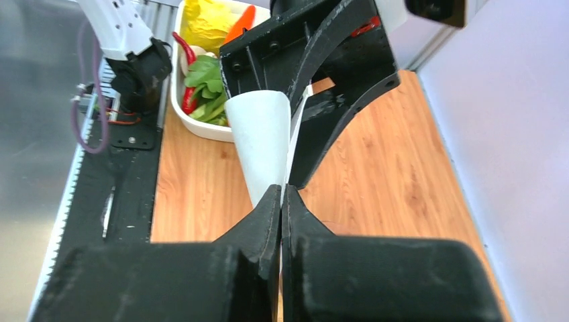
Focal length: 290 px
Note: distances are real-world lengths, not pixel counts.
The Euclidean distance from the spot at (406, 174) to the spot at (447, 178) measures 12.8 cm.
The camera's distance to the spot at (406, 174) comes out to 68.8 cm.
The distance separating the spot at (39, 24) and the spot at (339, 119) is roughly 67.6 cm.
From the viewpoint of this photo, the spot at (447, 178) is 72.6 cm away.
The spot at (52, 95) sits 51.0 cm from the camera.
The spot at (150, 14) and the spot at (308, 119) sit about 62.9 cm from each other.
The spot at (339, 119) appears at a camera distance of 22.4 cm.
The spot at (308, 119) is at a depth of 23.8 cm.
